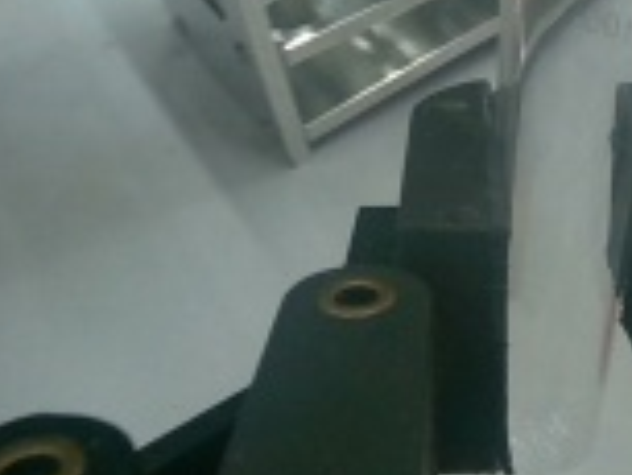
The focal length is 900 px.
> Guess how far point (196,369) is from the lens. Measure in centimetres. Format: JSON
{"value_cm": 24.5}
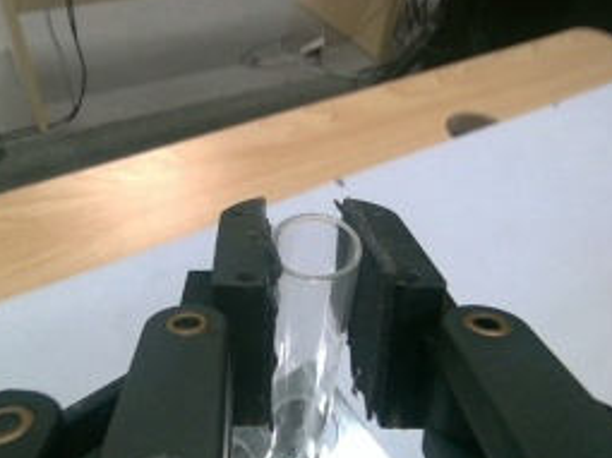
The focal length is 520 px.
> Guess how far point (438,308) is from the lens. Measure in centimetres. Format: JSON
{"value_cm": 8.2}
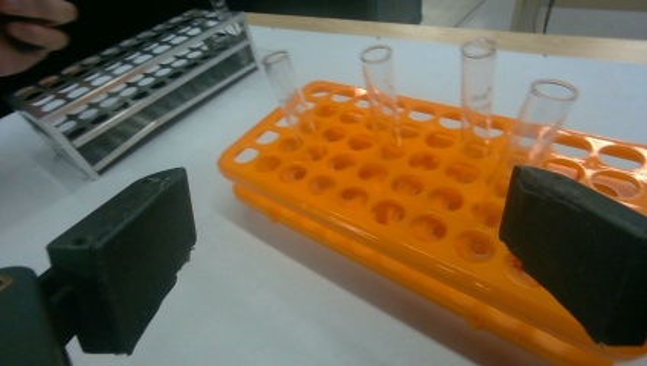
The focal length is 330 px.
> Guess how far the metal rack at (130,84) is from the lens. Measure in centimetres. Format: JSON
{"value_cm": 34.5}
